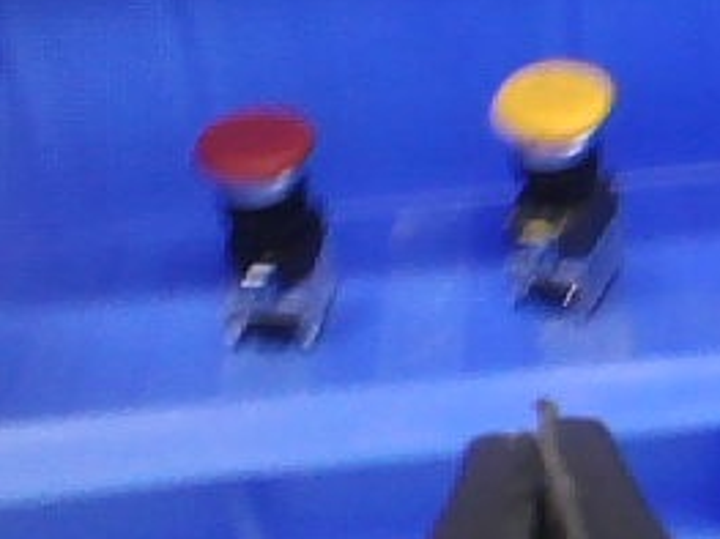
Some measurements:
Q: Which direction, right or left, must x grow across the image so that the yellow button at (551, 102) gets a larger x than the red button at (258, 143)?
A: Right.
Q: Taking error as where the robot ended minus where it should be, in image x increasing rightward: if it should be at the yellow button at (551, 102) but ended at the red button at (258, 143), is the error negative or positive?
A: Negative.
